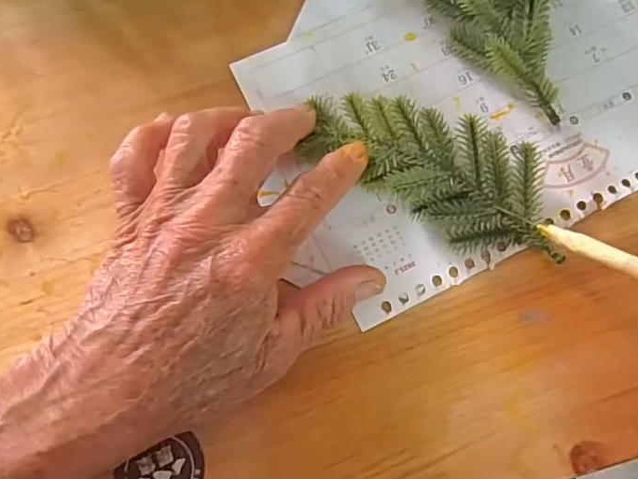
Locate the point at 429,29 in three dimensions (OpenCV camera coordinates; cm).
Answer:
(5.6, -10.6, 26.3)

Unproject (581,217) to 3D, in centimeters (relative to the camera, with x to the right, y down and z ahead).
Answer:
(12.1, -1.0, 24.2)

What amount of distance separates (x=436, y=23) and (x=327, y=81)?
0.064 m

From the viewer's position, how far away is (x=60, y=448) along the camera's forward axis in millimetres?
178

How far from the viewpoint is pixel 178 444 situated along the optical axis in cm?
22.3

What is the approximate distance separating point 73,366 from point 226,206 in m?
0.076

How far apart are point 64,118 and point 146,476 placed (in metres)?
0.164

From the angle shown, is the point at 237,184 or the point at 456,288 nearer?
the point at 237,184

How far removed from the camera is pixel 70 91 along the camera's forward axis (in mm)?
255

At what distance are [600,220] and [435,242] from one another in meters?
0.078

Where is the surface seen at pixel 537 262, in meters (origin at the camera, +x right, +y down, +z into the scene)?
(0.100, 0.010, 0.241)

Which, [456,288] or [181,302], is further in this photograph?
[456,288]

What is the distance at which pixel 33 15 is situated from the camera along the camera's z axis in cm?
26.4

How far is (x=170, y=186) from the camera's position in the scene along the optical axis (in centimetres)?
20.6

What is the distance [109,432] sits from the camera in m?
0.182

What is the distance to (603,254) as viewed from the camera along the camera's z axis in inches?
8.33

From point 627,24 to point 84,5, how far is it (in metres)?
0.281

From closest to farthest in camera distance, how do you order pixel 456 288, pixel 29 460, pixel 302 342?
pixel 29 460
pixel 302 342
pixel 456 288

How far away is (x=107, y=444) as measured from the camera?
183 mm

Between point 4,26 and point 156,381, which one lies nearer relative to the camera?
point 156,381

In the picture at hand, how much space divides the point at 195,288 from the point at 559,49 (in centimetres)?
21.4

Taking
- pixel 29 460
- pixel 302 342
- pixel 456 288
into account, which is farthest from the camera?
pixel 456 288

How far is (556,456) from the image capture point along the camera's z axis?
22.1cm
